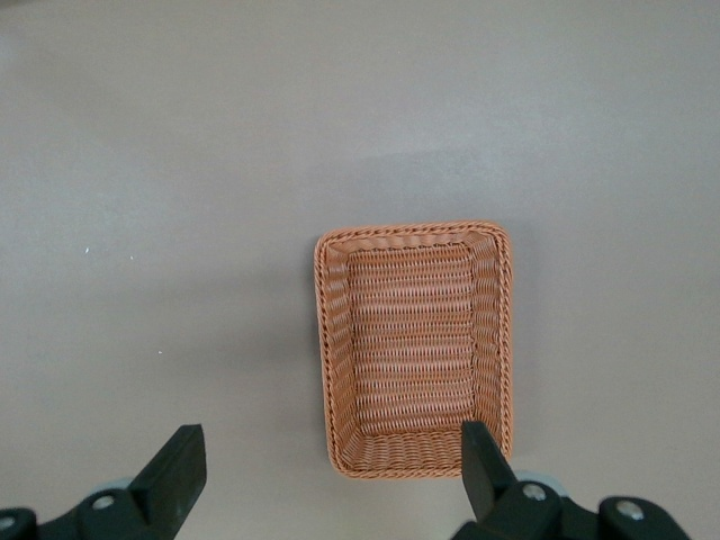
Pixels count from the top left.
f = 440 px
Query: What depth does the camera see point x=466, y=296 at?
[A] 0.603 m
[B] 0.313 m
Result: A
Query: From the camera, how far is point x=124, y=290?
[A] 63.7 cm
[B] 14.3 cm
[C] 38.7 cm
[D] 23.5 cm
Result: A
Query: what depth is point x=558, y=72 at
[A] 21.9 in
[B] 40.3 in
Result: A
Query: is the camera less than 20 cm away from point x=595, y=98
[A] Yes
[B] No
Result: B
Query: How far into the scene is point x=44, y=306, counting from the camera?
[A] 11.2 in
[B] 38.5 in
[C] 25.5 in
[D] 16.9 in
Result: C
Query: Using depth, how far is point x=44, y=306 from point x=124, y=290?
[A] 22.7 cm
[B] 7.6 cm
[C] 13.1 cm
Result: C
